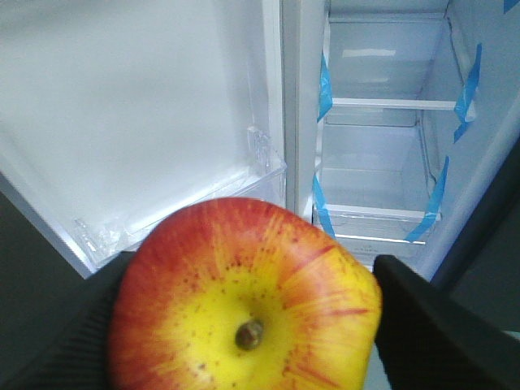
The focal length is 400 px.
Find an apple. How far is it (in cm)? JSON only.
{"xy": [240, 298], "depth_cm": 9.0}
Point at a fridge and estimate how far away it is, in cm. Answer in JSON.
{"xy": [145, 110], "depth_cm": 45.9}
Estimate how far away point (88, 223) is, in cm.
51.0
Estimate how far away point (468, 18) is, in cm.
83.9
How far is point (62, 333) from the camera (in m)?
0.076
